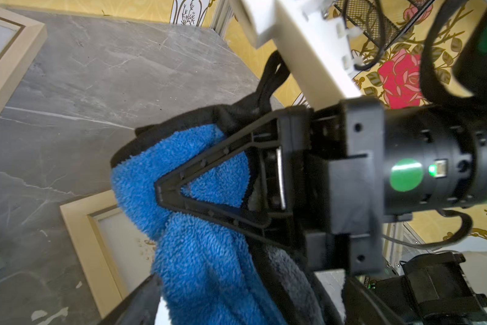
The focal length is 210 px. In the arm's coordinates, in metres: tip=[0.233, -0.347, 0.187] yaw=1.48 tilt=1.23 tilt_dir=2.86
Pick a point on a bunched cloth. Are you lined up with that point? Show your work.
Bunched cloth: at (207, 263)
Going straight down, the gripper lands at: (240, 290)
Offset right in the image ~ -0.017 m
Offset up in the image ~ 0.010 m
Image right, in the arm's axes = (cos(yaw), sin(yaw)) = (cos(1.48), sin(1.48)) = (0.091, 0.996)
Image up, in the arm's axes = (-sin(yaw), cos(yaw)) = (-0.996, 0.091)
Move = offset right * image right + offset up * image up = -0.017 * (0.091, 0.996) + 0.010 * (-0.996, 0.091) = (-0.012, -0.016) m
Goal = tip + move = (0.233, -0.347) + (-0.012, -0.016) = (0.221, -0.363) m
Length of the move = sqrt((-0.012)**2 + (-0.016)**2) = 0.02000 m
Lined up (within 0.02 m)? 0.02000 >= 0.02, so no
